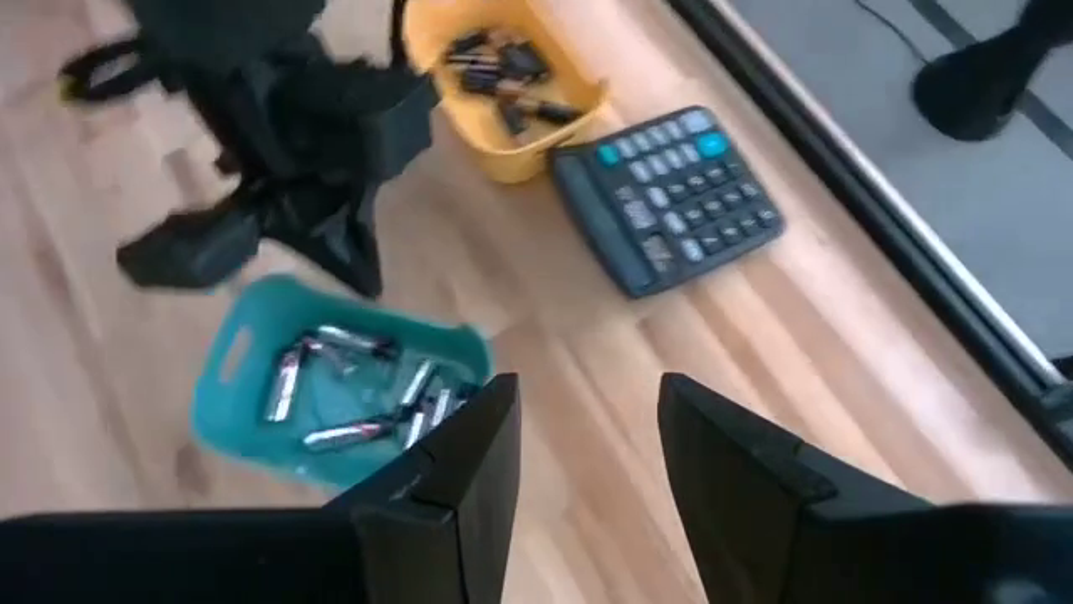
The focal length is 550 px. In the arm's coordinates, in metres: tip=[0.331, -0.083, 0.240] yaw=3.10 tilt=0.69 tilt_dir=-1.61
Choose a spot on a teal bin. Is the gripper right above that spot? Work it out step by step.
Teal bin: at (280, 309)
Where the gripper would land: (562, 460)
Gap right in the image ≈ -0.173 m
Gap up in the image ≈ 0.085 m
Image right, in the arm's axes = (cos(yaw), sin(yaw)) = (cos(3.10), sin(3.10)) = (-0.999, 0.042)
Image up, in the arm's axes = (-sin(yaw), cos(yaw)) = (-0.042, -0.999)
Move = gap right × image right + gap up × image up = -0.173 × (-0.999, 0.042) + 0.085 × (-0.042, -0.999) = (0.169, -0.092) m
New position = tip + move = (0.331, -0.083) + (0.169, -0.092) = (0.500, -0.175) m
Length of the move = √(0.169² + (-0.092)²) = 0.192 m
Lined up (within 0.02 m)? 0.192 ≥ 0.02, so no
